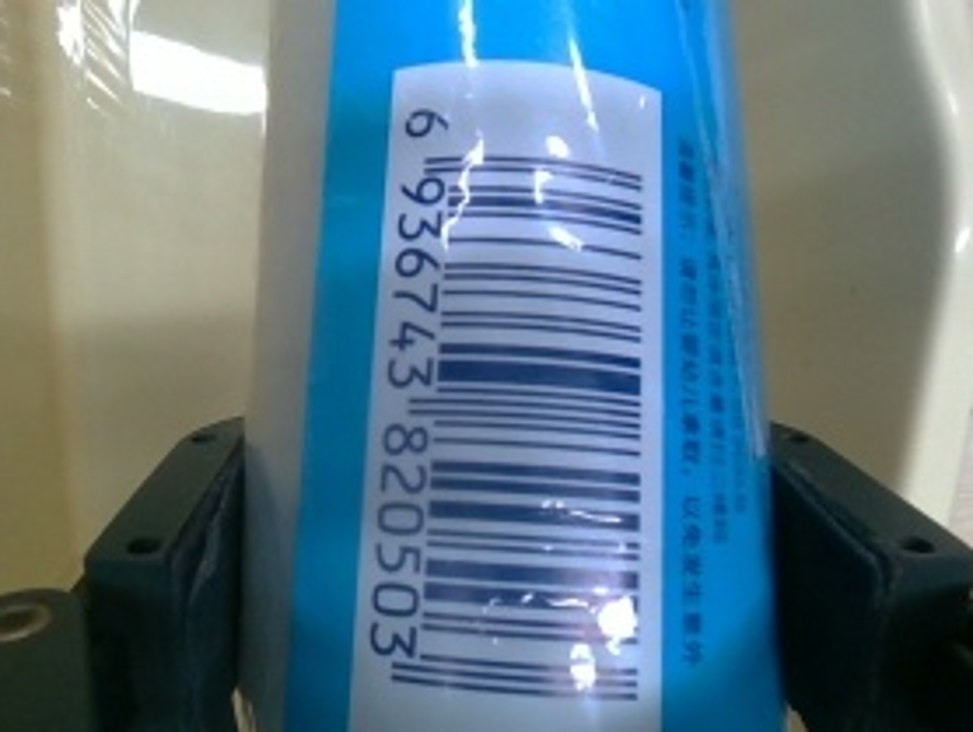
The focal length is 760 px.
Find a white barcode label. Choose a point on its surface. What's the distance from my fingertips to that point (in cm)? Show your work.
Where the fingertips would meet: at (478, 471), depth ≈ 11.4 cm
White barcode label: at (509, 572), depth ≈ 6.5 cm
Forward = object depth − fingertip depth = 6.5 − 11.4 = -4.9 cm
Right of the fingertips ≈ -0.1 cm
Down from the fingertips ≈ 0.5 cm
Total distance = √(forward² + right² + down²) = √((-4.9)² + (-0.1)² + 0.5²) = 4.9 cm
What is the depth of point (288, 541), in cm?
7.2
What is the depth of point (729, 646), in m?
0.069
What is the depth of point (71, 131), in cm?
20.1
